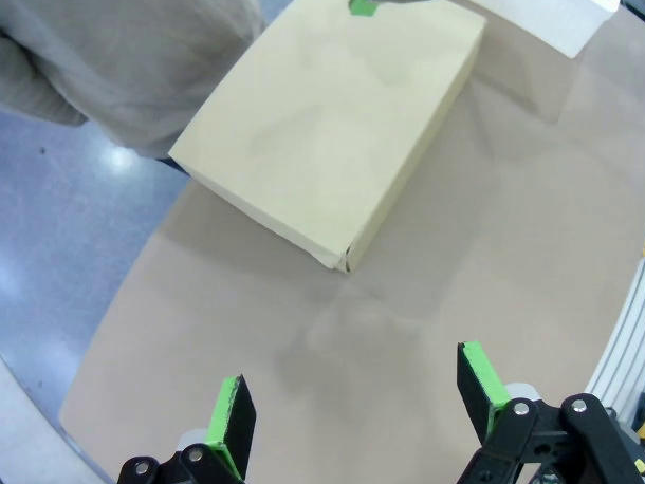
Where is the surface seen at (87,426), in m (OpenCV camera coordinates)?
(-0.351, 0.273, 0.450)

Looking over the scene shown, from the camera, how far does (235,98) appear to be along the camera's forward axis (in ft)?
1.261

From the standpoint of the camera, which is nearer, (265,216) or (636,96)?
(265,216)

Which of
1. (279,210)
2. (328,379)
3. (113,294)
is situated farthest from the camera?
(113,294)

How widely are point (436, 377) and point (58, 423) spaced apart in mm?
1838

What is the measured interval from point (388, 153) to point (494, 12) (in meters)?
0.393

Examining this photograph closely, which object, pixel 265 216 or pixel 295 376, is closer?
pixel 265 216

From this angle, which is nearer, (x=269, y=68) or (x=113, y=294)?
(x=269, y=68)

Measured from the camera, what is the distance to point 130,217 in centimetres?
153.0

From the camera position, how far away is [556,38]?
46.5 cm

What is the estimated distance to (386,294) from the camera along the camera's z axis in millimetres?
448

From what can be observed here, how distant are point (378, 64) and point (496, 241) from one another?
10.01 inches

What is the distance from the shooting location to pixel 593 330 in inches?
16.08

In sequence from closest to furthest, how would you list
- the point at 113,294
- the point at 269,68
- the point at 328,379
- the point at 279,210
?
the point at 279,210 → the point at 269,68 → the point at 328,379 → the point at 113,294

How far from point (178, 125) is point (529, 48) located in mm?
594

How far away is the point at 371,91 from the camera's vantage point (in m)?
0.371

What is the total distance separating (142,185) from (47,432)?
4.319 feet

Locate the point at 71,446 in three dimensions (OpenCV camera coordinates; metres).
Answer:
(-1.188, 0.961, 1.352)

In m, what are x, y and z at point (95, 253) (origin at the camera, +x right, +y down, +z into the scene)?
(-1.018, 0.047, 1.521)

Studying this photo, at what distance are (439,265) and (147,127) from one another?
50.0 cm

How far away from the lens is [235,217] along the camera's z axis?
486 millimetres

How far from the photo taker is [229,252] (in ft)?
1.567

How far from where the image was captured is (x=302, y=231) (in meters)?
0.348
